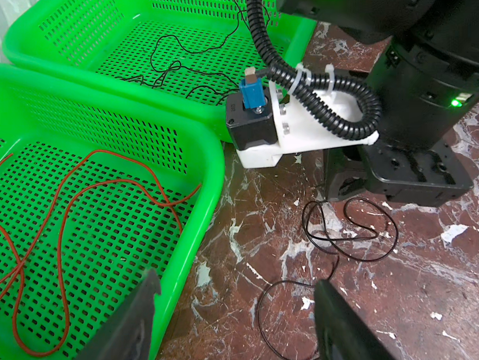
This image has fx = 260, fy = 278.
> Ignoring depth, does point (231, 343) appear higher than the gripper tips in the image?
no
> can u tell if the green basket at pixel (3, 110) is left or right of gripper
left
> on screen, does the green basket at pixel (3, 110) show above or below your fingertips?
above
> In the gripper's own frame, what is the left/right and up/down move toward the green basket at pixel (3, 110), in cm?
left: 30, then down: 3
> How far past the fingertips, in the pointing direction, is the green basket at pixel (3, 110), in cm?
27
